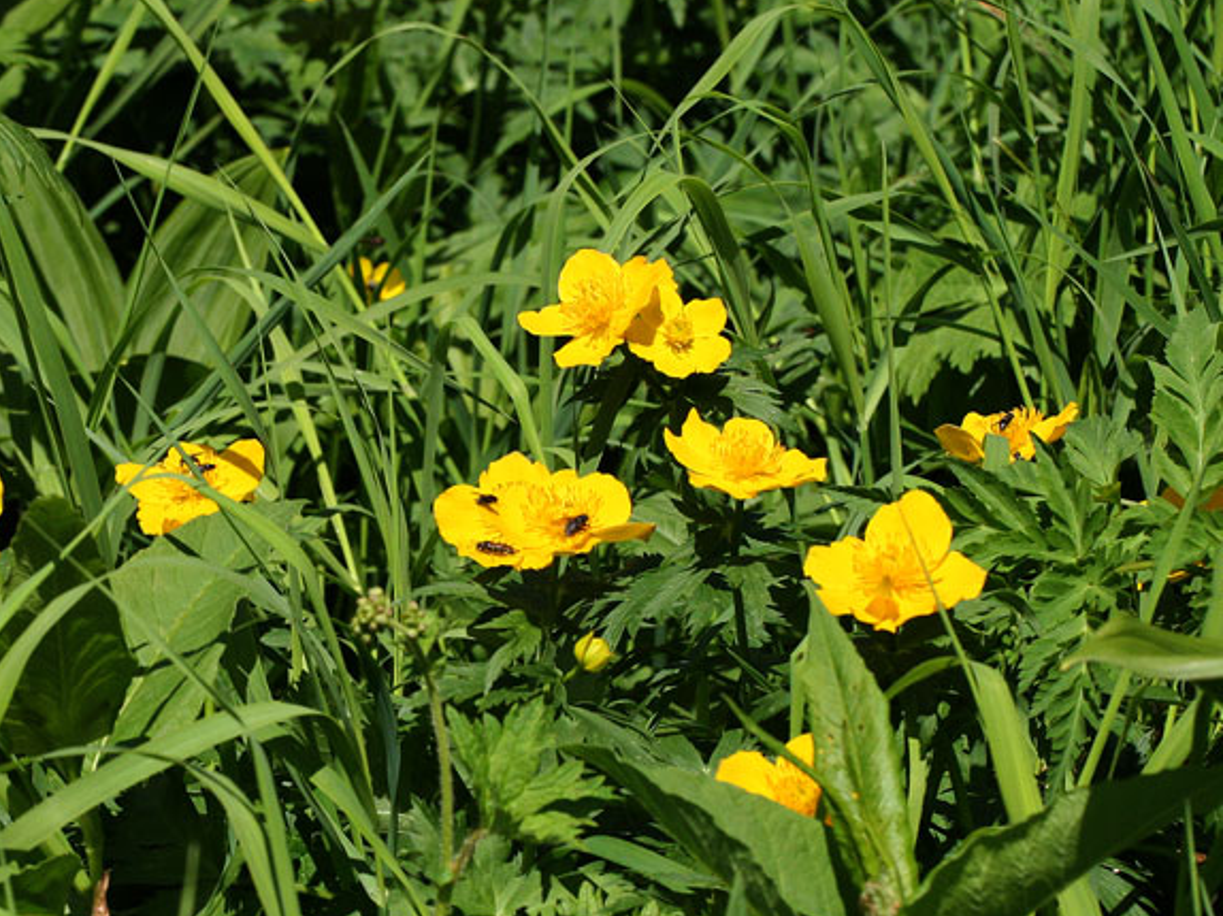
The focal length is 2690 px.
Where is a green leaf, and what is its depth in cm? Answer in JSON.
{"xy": [857, 763], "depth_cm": 76.6}
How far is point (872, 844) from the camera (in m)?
0.763
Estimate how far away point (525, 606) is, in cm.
84.6
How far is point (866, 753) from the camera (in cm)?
76.7
